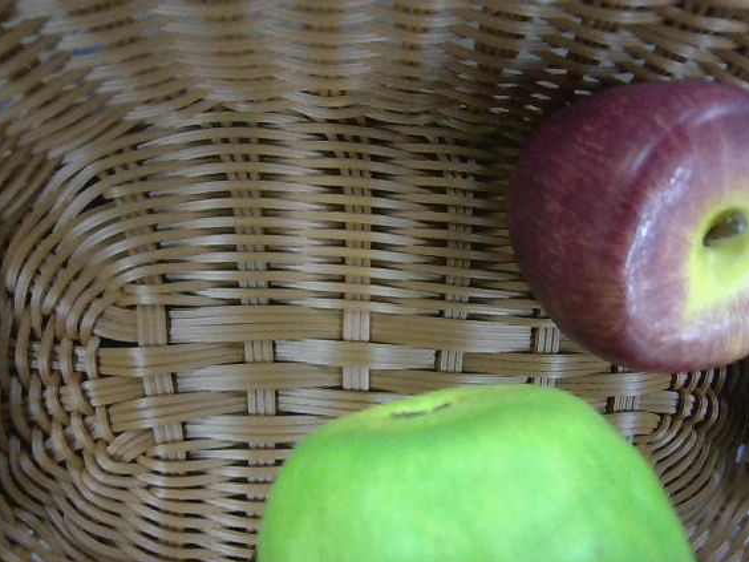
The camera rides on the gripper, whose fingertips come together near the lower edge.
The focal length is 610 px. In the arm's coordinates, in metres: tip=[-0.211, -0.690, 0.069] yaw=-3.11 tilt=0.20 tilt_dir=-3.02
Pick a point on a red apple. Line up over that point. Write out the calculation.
Red apple: at (671, 205)
Going straight down, the gripper lands at: (420, 477)
Gap right in the image ≈ 0.045 m
Gap up in the image ≈ 0.086 m
Image right, in the arm's axes = (cos(yaw), sin(yaw)) = (cos(-3.11), sin(-3.11)) = (-1.000, -0.032)
Image up, in the arm's axes = (-sin(yaw), cos(yaw)) = (0.032, -1.000)
Move = gap right · image right + gap up · image up = 0.045 · (-1.000, -0.032) + 0.086 · (0.032, -1.000) = (-0.042, -0.087) m
Goal = tip + move = (-0.211, -0.690) + (-0.042, -0.087) = (-0.253, -0.777) m
Length of the move = √((-0.042)² + (-0.087)²) = 0.097 m
Lined up to begin with (within 0.02 m)? 0.097 ≥ 0.02, so no
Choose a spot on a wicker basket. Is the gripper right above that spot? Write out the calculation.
Wicker basket: at (249, 245)
Going straight down, the gripper lands at: (420, 477)
Gap right in the image ≈ -0.055 m
Gap up in the image ≈ 0.080 m
Image right, in the arm's axes = (cos(yaw), sin(yaw)) = (cos(-3.11), sin(-3.11)) = (-1.000, -0.032)
Image up, in the arm's axes = (-sin(yaw), cos(yaw)) = (0.032, -1.000)
Move = gap right · image right + gap up · image up = -0.055 · (-1.000, -0.032) + 0.080 · (0.032, -1.000) = (0.058, -0.078) m
Goal = tip + move = (-0.211, -0.690) + (0.058, -0.078) = (-0.153, -0.768) m
Length of the move = √(0.058² + (-0.078)²) = 0.097 m
Lined up (within 0.02 m)? 0.097 ≥ 0.02, so no
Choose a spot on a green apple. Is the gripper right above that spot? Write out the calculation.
Green apple: at (476, 510)
Going straight down, the gripper lands at: (420, 477)
Gap right in the image ≈ -0.008 m (measured in the arm's xy plane; from this camera angle, the point appears right of the landing spot)
Gap up in the image ≈ 0.025 m (measured in the arm's xy plane; from this camera angle, the point appears below the landing spot)
Image right, in the arm's axes = (cos(yaw), sin(yaw)) = (cos(-3.11), sin(-3.11)) = (-1.000, -0.032)
Image up, in the arm's axes = (-sin(yaw), cos(yaw)) = (0.032, -1.000)
Move = gap right · image right + gap up · image up = -0.008 · (-1.000, -0.032) + 0.025 · (0.032, -1.000) = (0.009, -0.025) m
Goal = tip + move = (-0.211, -0.690) + (0.009, -0.025) = (-0.202, -0.715) m
Length of the move = √(0.009² + (-0.025)²) = 0.027 m
Lined up (within 0.02 m)? 0.027 ≥ 0.02, so no
